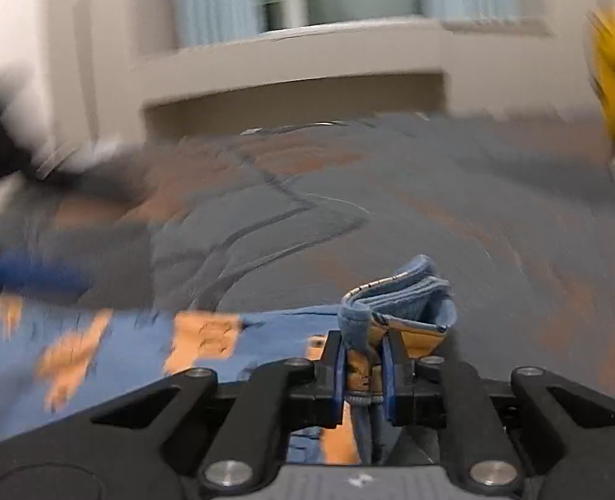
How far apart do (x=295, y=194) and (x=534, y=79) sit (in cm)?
148.4

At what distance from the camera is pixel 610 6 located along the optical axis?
53.59 inches

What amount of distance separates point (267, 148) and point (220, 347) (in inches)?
30.99

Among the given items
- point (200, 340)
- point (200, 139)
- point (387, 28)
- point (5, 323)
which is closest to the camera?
point (200, 340)

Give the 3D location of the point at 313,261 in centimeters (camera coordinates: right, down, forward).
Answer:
(0.5, 1.0, 36.6)

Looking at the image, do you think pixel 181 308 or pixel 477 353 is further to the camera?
pixel 181 308

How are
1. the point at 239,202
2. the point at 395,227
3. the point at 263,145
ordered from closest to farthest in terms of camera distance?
the point at 395,227
the point at 239,202
the point at 263,145

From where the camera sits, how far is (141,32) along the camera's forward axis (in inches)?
70.29

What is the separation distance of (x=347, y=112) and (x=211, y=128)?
683mm

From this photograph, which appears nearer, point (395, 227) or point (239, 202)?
point (395, 227)

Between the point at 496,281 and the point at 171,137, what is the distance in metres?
2.03

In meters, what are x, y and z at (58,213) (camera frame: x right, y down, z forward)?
(-0.423, -0.057, 0.678)

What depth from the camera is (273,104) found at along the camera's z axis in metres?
2.08

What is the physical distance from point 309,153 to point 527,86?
1242 mm

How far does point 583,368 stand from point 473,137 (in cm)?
73.1

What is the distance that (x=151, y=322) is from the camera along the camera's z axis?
0.27 metres

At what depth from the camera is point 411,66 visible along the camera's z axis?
1637mm

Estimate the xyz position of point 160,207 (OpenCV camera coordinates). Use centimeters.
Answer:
(-20.8, -5.7, 61.0)

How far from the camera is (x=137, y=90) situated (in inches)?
72.29

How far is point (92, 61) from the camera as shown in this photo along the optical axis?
1.81 metres

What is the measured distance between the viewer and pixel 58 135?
196.2 centimetres

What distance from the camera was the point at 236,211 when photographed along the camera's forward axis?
1.745 feet

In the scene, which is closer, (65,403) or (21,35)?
(65,403)
